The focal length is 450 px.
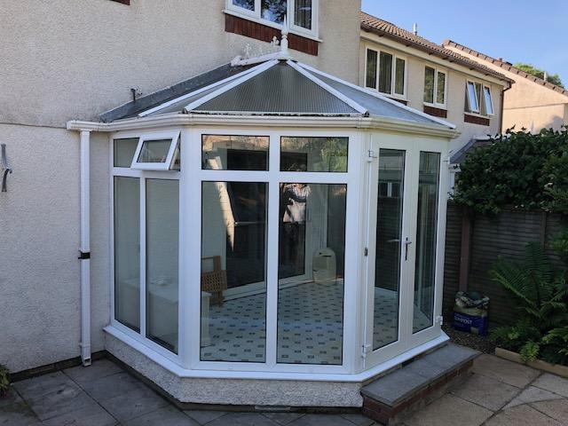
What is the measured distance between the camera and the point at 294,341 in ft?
16.0

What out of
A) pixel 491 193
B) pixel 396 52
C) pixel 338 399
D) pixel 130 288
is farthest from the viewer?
pixel 396 52

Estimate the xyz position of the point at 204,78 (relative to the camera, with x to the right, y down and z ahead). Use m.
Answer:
(-1.13, -1.91, 6.47)

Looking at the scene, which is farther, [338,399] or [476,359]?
[476,359]

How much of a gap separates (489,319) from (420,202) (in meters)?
2.94

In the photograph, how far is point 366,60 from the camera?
40.5 feet

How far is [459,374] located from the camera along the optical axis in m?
5.43

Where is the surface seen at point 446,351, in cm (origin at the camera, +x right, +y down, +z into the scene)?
(203, 173, 567)

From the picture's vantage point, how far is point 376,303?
16.4ft

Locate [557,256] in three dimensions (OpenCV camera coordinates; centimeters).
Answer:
(377, 61, 627)

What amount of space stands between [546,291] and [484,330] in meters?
1.44

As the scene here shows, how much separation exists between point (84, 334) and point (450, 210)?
5.90 metres

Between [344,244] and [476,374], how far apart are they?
2.69m

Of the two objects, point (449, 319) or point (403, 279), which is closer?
point (403, 279)

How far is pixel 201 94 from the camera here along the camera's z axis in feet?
16.9

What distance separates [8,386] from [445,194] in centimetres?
555

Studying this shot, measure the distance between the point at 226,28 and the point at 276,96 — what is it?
2.59 metres

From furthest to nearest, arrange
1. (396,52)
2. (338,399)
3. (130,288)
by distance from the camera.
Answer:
(396,52) → (130,288) → (338,399)

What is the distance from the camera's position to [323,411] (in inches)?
184

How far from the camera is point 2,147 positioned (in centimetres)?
492

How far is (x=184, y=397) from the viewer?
15.3 feet

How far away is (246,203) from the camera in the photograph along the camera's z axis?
483cm
